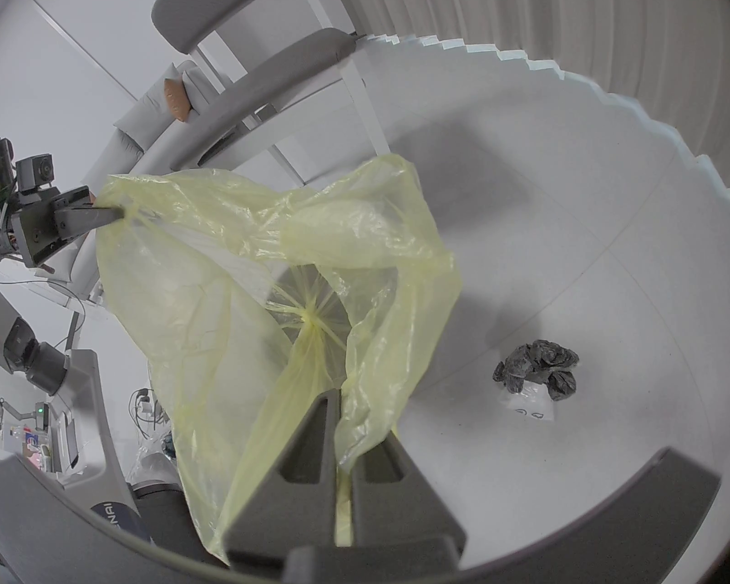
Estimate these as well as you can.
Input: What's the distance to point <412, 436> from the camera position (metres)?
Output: 0.420 metres
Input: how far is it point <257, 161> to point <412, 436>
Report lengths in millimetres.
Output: 1367 millimetres
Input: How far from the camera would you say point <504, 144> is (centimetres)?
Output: 56.4 centimetres
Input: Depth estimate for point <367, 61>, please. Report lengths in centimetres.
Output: 121.0 centimetres
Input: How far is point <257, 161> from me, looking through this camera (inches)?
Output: 42.8 inches
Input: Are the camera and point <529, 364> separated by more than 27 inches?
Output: no
